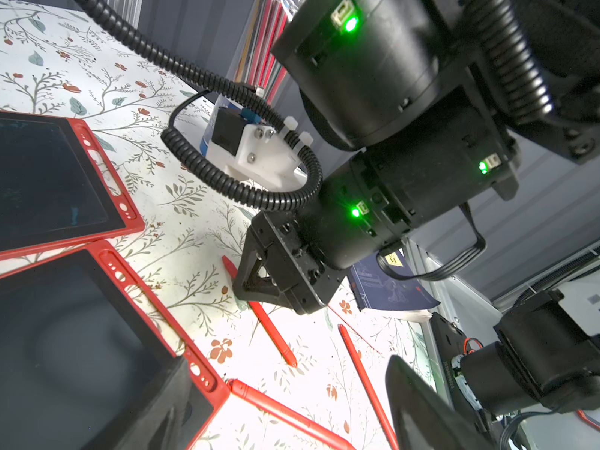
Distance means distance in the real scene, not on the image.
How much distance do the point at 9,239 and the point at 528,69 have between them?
27.6 centimetres

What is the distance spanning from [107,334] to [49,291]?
4.3 centimetres

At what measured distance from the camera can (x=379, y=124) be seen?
4.13 inches

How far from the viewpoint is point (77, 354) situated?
5.38 inches

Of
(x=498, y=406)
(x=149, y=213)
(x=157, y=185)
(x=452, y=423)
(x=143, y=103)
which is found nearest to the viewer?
(x=452, y=423)

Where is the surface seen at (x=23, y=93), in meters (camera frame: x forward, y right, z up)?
(0.229, -0.269, 0.120)

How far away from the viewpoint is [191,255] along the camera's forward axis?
8.88 inches

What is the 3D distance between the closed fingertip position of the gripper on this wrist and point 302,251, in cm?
6.8

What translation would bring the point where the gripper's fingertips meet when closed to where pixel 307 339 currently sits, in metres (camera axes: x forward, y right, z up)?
(0.147, 0.012, -0.052)

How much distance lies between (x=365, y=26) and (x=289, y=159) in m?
0.105

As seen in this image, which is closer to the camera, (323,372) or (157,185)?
(323,372)

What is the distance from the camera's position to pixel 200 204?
27.3 cm

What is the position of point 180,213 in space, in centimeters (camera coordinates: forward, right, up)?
(24.9, -12.2, 1.1)

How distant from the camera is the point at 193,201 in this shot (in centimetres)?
27.0

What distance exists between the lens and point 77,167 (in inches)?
8.21

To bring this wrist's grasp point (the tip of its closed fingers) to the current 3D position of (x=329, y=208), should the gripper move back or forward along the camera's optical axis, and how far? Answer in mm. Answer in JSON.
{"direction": "forward", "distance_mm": 56}

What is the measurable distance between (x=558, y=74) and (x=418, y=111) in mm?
48

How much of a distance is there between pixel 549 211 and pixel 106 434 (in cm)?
69.8

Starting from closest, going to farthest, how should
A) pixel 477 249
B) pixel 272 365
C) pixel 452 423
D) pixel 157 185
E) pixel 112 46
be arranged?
pixel 452 423 → pixel 477 249 → pixel 272 365 → pixel 157 185 → pixel 112 46

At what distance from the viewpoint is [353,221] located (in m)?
0.145

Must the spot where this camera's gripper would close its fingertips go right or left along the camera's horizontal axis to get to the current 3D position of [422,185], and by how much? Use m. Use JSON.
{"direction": "right", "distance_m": 0.064}

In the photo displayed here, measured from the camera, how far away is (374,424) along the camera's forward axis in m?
0.225

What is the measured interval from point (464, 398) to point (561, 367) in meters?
0.103

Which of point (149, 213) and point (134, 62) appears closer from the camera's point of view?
point (149, 213)

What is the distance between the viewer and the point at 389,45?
88mm

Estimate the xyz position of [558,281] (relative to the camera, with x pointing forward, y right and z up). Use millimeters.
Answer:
(553, 532, -108)

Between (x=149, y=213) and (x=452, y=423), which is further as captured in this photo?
(x=149, y=213)
